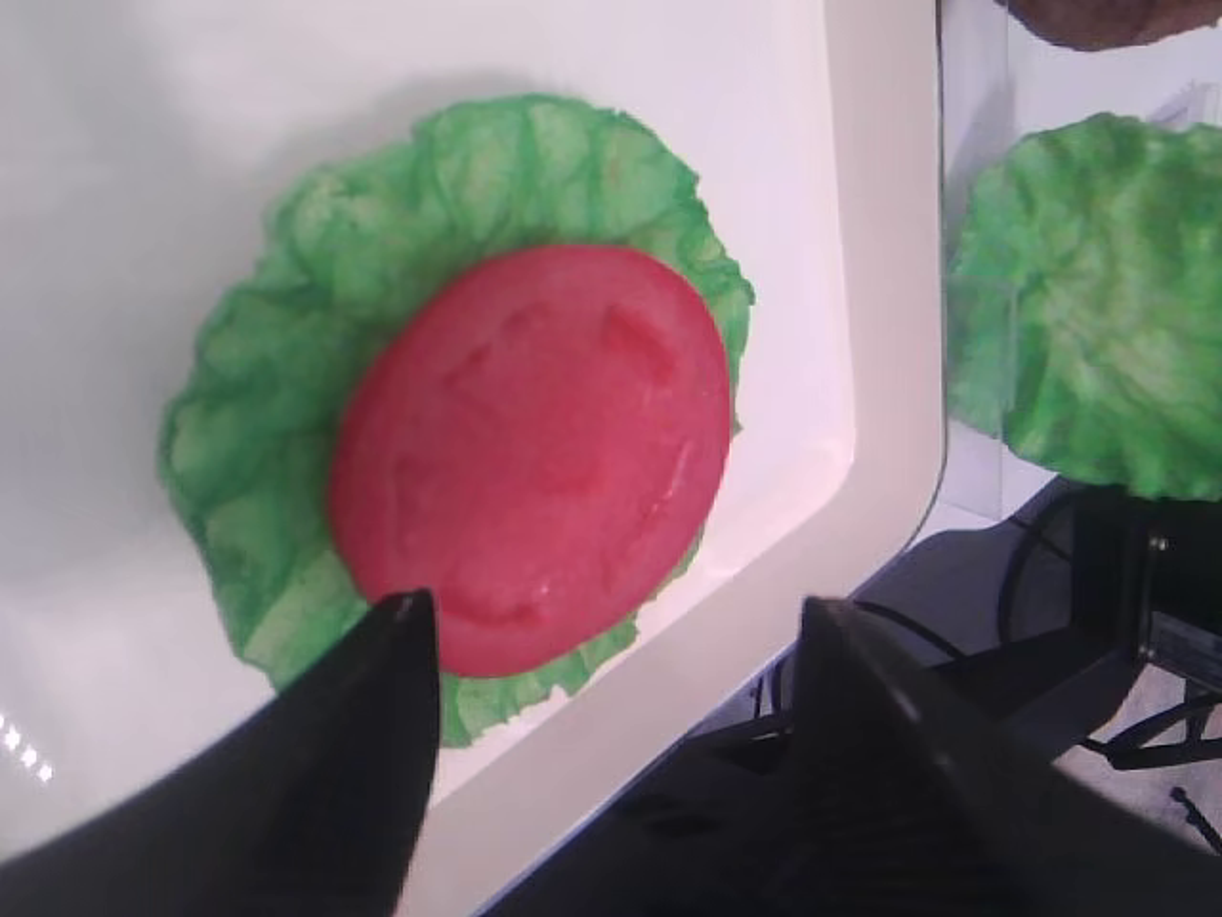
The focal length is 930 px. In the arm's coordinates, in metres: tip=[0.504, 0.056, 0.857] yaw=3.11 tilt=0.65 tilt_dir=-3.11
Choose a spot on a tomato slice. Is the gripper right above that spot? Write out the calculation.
Tomato slice: at (535, 455)
Going straight down, the gripper lands at: (448, 511)
Offset right in the picture ≈ 0.017 m
Offset up in the picture ≈ 0.007 m
Picture right, in the arm's axes = (cos(yaw), sin(yaw)) = (cos(3.11), sin(3.11)) = (-1.000, 0.032)
Picture up, in the arm's axes = (-sin(yaw), cos(yaw)) = (-0.032, -1.000)
Move = offset right × picture right + offset up × picture up = 0.017 × (-1.000, 0.032) + 0.007 × (-0.032, -1.000) = (-0.017, -0.006) m
Goal = tip + move = (0.504, 0.056) + (-0.017, -0.006) = (0.487, 0.050) m
Distance to move = √((-0.017)² + (-0.006)²) = 0.018 m
Lined up (within 0.02 m)? 0.018 < 0.02, so yes
